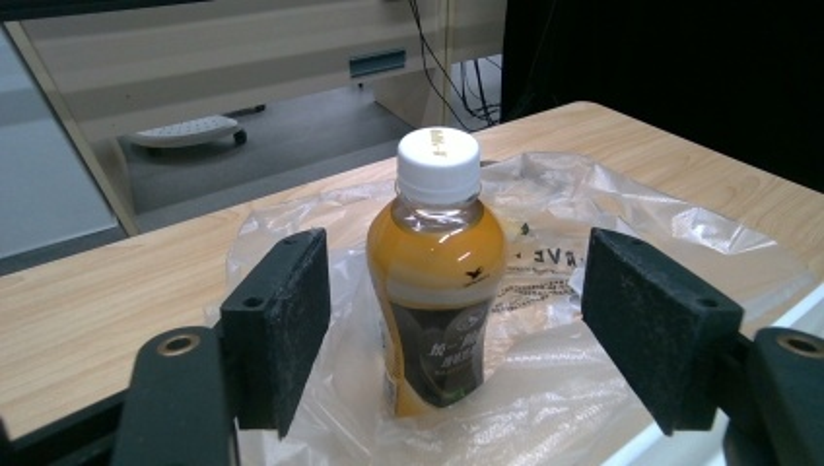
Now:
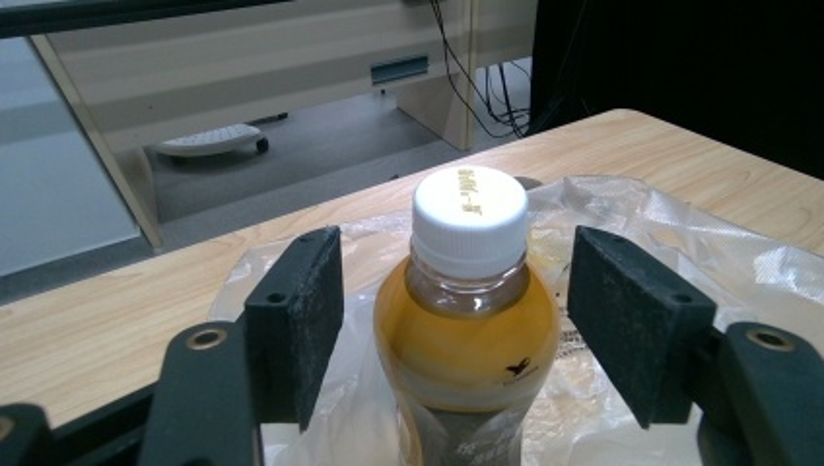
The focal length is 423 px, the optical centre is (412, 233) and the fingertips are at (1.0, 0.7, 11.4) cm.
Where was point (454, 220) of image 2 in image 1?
[427, 161]
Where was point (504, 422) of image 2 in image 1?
[466, 324]
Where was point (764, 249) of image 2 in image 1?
[681, 210]
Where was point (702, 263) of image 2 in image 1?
[637, 226]
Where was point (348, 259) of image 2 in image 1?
[338, 223]
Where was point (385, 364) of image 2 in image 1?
[375, 279]
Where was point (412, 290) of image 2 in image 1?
[397, 219]
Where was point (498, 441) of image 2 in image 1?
[462, 346]
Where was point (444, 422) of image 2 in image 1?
[420, 319]
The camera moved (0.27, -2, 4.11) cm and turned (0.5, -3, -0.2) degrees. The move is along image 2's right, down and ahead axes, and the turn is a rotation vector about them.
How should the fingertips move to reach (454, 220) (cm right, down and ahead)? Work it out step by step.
Match in image 1: (427, 161)
Lens distortion: small
Corrected for the turn = (427, 161) rotated by (-0.5, 3, 0.2) degrees = (449, 165)
Parallax in y = 165 - 220 = -55 px
Pixels from centre = 165 - 233 = -68 px
Depth = (focal length * move down - pixels from centre * move ahead) / parallax = (423 * (-2) - (-68) * 4.11) / (-55) = (-846 - (-279.48)) / (-55) = -566.52 / (-55) = 10.3 cm
Right of the camera = (x - centre x) * depth / focal length = (454 - 412) * 10.3 / 423 = 1.0 cm
Down from the camera = (y - centre y) * depth / focal length = (220 - 233) * 10.3 / 423 = -0.3 cm
Offset = (right, down, depth) - fingertips = (1.0, -0.3, 10.3) - (1.0, 0.7, 11.4) = (0.0, -1.0, -1.1) cm
If I closed now, would that point be between the fingertips? maybe
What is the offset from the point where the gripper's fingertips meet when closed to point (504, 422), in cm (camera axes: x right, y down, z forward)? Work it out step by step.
Match in image 1: (466, 324)
Lens distortion: small
Corrected for the turn = (466, 324) rotated by (-0.5, 3, 0.2) degrees = (488, 329)
Parallax in y = 329 - 422 = -93 px
Pixels from centre = 329 - 233 = 96 px
Depth = (focal length * move down - pixels from centre * move ahead) / parallax = (423 * (-2) - 96 * 4.11) / (-93) = (-846 - 394.56) / (-93) = -1240.56 / (-93) = 13.3 cm
Right of the camera = (x - centre x) * depth / focal length = (504 - 412) * 13.3 / 423 = 2.9 cm
Down from the camera = (y - centre y) * depth / focal length = (422 - 233) * 13.3 / 423 = 5.9 cm
Offset = (right, down, depth) - fingertips = (2.9, 5.9, 13.3) - (1.0, 0.7, 11.4) = (1.9, 5.2, 1.9) cm
If I closed now, would that point be between the fingertips? no
